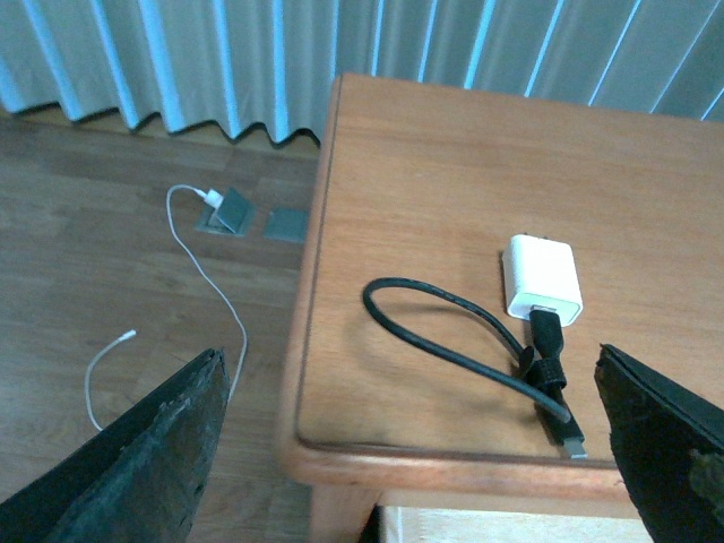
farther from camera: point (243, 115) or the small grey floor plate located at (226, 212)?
Point (243, 115)
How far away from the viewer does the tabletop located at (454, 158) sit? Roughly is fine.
15 inches
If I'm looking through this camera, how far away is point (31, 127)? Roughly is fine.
51 inches
